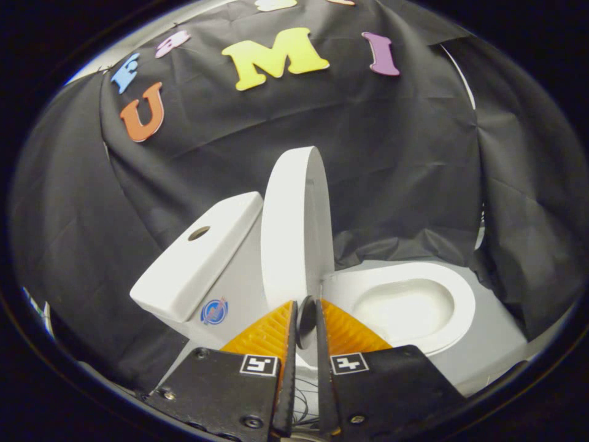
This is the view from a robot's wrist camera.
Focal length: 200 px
Measured in 3D, the distance from the blue round sticker at x=214, y=311 to the tank at x=196, y=264 is 0.081 m.
The actual distance between the point at x=159, y=281 and the point at x=397, y=131 is close to 1.031 m.
The point at x=377, y=195 and the point at x=353, y=243 are 0.381 m apart.
Looking at the point at x=377, y=195 and the blue round sticker at x=214, y=311, what sits nearer the lens is the blue round sticker at x=214, y=311.
The estimated depth of the point at x=404, y=255 from the camera is 1.108 m.
